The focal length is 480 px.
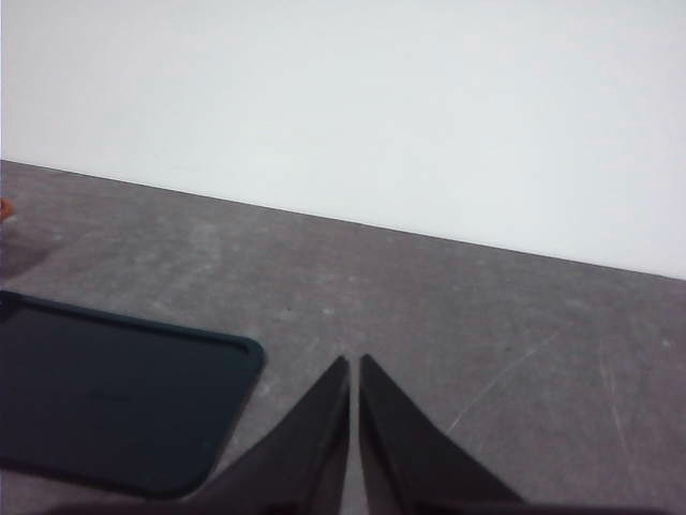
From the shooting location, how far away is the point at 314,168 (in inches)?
28.49

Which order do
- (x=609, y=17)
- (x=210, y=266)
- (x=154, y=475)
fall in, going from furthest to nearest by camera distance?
(x=609, y=17), (x=210, y=266), (x=154, y=475)

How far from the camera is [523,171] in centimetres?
69.2

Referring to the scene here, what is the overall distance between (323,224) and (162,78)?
1.016ft

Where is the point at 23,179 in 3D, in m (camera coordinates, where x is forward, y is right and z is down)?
(0.713, -0.482, -0.112)

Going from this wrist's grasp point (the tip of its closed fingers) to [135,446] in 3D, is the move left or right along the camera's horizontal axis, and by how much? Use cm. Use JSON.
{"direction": "left", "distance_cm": 14.0}

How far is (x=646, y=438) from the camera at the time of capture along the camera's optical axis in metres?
0.397

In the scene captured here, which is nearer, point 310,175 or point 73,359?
point 73,359

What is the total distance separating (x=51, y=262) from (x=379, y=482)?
53.2 centimetres

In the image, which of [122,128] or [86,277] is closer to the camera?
[86,277]

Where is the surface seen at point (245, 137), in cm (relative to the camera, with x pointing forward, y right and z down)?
(71.6, -15.6, -17.5)

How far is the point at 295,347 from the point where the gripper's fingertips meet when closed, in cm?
32.6

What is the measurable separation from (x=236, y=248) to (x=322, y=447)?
54.9 centimetres

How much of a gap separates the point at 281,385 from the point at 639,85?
0.595 meters

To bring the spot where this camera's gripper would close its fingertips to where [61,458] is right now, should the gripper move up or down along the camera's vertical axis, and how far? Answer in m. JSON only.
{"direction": "down", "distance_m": 0.093}

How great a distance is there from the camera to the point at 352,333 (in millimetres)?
475

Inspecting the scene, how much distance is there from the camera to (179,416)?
0.341m

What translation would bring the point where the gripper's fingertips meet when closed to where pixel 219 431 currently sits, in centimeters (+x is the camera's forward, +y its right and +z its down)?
(21.0, -9.2, 9.1)

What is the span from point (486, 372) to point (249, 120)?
485mm

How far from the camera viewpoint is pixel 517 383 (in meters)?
0.440

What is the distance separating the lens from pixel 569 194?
69.9cm

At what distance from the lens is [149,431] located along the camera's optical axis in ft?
1.066

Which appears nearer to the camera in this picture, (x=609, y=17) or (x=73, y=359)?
(x=73, y=359)

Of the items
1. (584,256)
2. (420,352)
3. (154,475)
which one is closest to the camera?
(154,475)

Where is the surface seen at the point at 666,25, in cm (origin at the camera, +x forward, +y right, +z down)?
(60.3, 39.4, -28.9)

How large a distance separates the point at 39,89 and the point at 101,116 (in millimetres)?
99

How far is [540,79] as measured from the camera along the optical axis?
644 mm
